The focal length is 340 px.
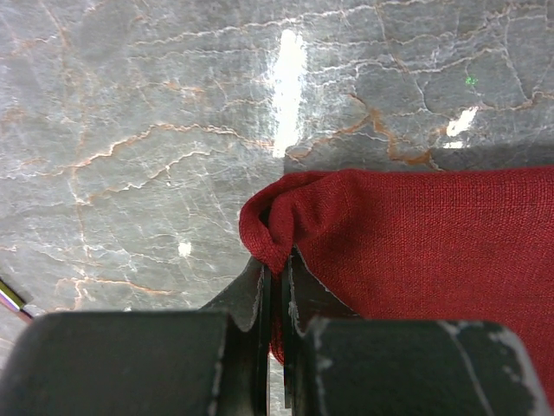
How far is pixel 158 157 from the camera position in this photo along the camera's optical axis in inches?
6.64

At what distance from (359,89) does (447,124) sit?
0.035 metres

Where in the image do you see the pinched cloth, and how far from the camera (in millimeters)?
[275, 227], 129 millimeters

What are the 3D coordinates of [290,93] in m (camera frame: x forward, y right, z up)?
(0.136, 0.003, 0.047)

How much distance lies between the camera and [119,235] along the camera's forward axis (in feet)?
0.672

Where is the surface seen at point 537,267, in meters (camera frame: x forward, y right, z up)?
(0.139, 0.106, -0.024)

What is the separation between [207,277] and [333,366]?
180 millimetres

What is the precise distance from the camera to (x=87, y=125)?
17.0 centimetres

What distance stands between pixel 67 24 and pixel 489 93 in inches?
6.83

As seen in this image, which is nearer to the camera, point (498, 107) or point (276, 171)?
point (498, 107)

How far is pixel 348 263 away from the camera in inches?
6.13

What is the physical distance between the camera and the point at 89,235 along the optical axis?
212mm

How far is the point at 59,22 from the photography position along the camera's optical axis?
0.483 feet

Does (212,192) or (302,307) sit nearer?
(302,307)

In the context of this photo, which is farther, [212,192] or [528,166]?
[212,192]

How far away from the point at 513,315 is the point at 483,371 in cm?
15.6

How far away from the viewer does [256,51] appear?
0.132 meters

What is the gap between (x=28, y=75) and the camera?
16.5cm
